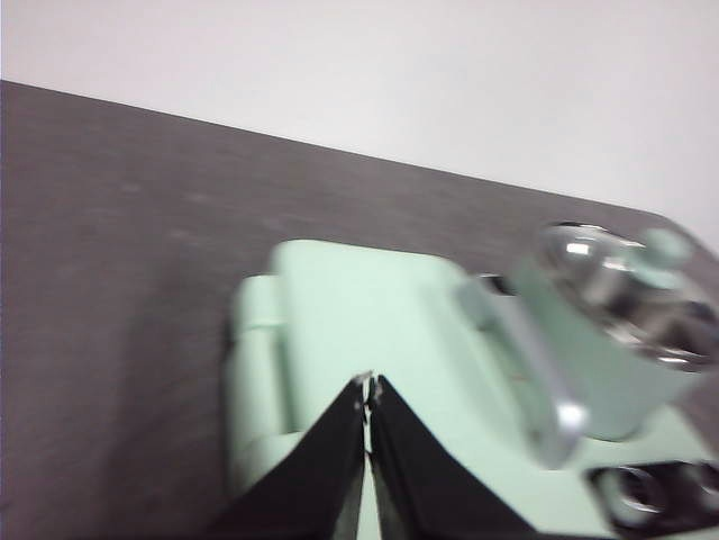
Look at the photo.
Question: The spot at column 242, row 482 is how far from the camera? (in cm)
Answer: 28.1 cm

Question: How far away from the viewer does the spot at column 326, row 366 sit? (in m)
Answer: 0.298 m

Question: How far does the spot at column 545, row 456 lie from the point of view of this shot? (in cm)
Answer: 29.1 cm

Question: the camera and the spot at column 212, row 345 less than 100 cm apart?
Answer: yep

